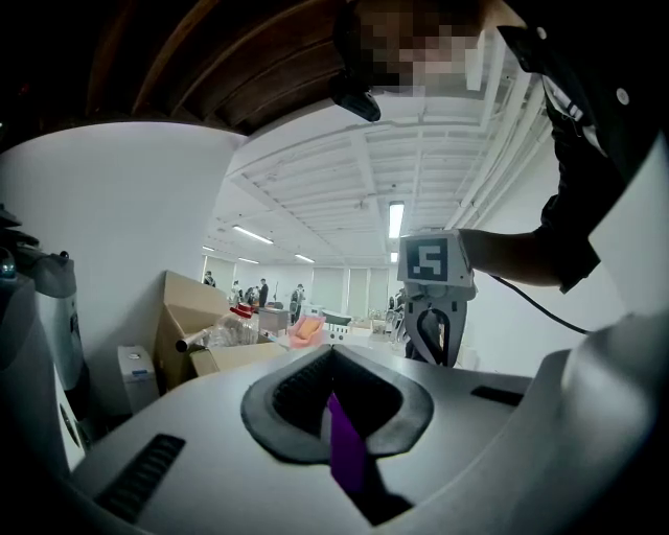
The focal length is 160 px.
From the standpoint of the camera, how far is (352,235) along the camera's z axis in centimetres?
381.9

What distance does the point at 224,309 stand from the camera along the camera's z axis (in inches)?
44.16

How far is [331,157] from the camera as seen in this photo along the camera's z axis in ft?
5.165

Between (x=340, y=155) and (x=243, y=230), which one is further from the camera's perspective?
(x=243, y=230)

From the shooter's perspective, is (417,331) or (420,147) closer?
(417,331)

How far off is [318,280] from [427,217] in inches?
150.44

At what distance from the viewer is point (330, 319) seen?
5116 mm

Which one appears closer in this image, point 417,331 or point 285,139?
point 417,331

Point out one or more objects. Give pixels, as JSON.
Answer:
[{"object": "thin purple strip", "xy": [344, 460]}]

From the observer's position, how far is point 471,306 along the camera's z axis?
2.086 m

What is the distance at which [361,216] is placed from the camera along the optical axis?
2902mm

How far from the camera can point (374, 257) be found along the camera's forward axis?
4.888 metres

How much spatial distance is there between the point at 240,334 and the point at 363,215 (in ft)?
9.021

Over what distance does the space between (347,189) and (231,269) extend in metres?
5.252

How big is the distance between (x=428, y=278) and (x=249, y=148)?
5.774 ft

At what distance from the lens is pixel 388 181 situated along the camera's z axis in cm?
186.5

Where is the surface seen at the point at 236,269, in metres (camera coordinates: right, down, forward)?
(-3.701, 0.078, 5.677)

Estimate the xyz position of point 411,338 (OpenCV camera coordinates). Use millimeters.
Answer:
(125, 110, 216)
